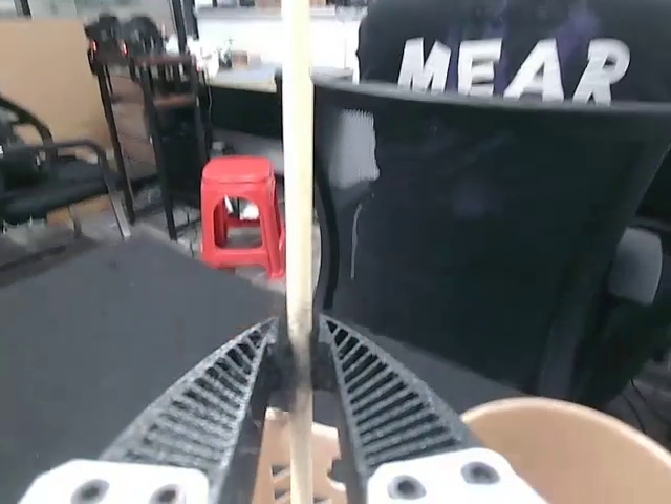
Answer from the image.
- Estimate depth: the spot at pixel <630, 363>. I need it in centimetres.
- roughly 79.6 cm
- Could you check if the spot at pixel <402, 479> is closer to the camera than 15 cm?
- yes
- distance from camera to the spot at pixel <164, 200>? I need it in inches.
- roughly 73.5 in
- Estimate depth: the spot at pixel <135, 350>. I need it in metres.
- roughly 0.441 m
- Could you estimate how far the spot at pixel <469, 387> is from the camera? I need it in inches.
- roughly 15.3 in
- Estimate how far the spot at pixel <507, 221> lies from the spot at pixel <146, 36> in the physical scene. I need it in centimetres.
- roughly 148.2 cm
